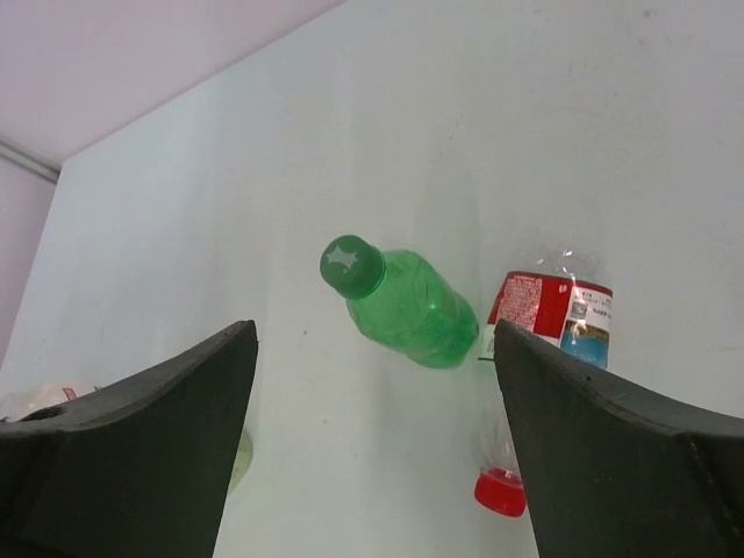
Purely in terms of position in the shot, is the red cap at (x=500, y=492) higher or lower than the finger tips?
lower
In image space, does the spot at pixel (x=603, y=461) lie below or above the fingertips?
below
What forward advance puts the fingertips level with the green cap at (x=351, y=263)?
approx. 7.2 cm
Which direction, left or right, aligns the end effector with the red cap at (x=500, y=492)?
right
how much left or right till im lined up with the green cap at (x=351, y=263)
1.2 cm to the left
